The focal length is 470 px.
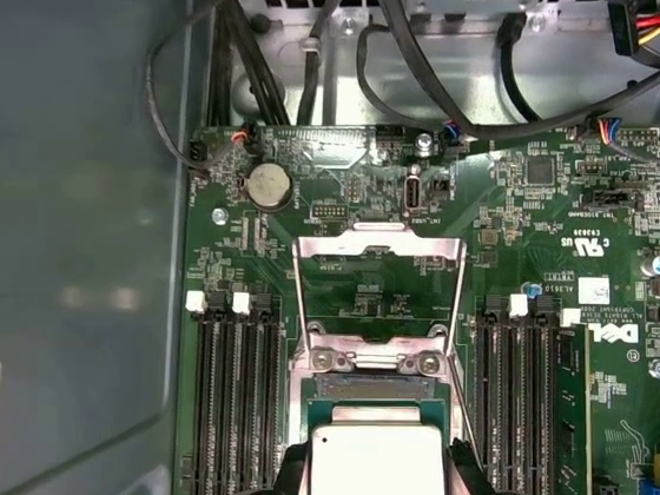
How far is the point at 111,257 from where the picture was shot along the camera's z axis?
0.167 metres

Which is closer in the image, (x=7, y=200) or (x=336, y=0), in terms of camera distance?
(x=7, y=200)

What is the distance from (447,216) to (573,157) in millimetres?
62

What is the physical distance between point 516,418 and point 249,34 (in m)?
0.219

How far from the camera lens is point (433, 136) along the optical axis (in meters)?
0.216

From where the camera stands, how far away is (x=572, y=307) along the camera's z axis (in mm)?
200

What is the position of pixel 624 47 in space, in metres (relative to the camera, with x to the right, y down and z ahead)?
(0.116, -0.079, 0.182)

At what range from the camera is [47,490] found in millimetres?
134

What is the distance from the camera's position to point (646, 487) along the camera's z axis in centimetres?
18.4

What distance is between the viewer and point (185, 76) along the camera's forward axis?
0.223 meters

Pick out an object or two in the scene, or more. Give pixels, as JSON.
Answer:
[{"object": "thin silver frame-shaped cpu cover", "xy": [377, 246]}]

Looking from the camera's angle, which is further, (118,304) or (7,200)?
(118,304)

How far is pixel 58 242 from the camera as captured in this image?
0.460 ft

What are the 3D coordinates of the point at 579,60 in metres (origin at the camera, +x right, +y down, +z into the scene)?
(0.121, -0.091, 0.226)

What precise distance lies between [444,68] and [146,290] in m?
0.175

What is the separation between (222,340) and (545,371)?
0.460ft

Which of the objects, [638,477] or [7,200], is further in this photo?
[638,477]

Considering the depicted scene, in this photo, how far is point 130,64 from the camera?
0.178m
